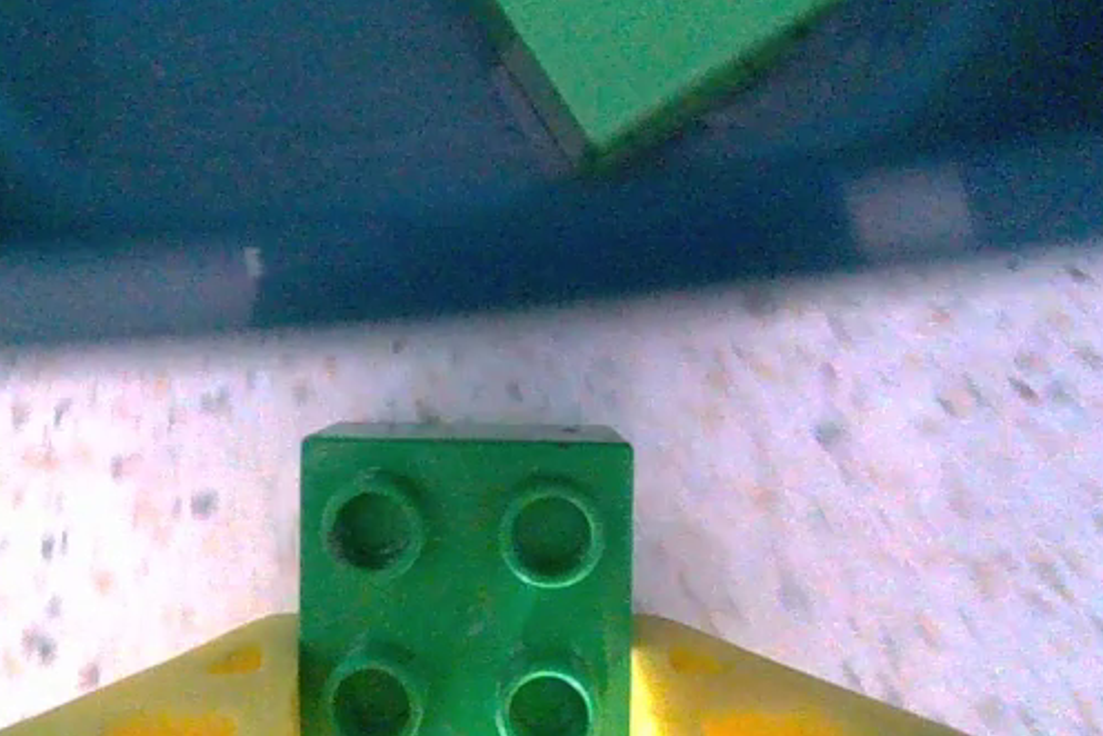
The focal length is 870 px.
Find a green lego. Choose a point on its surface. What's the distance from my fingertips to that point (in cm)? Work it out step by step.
Where the fingertips would meet: pixel (467, 668), depth ≈ 9.3 cm
Green lego: pixel (463, 552), depth ≈ 8.1 cm
Ahead = object depth − fingertip depth = 8.1 − 9.3 = -1.2 cm
Right of the fingertips ≈ -0.1 cm
Down from the fingertips ≈ -1.5 cm
Distance = √(ahead² + right² + down²) = √((-1.2)² + (-0.1)² + (-1.5)²) = 1.9 cm
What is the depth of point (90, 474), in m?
0.111
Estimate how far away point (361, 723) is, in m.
0.081
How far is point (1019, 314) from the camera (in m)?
0.104
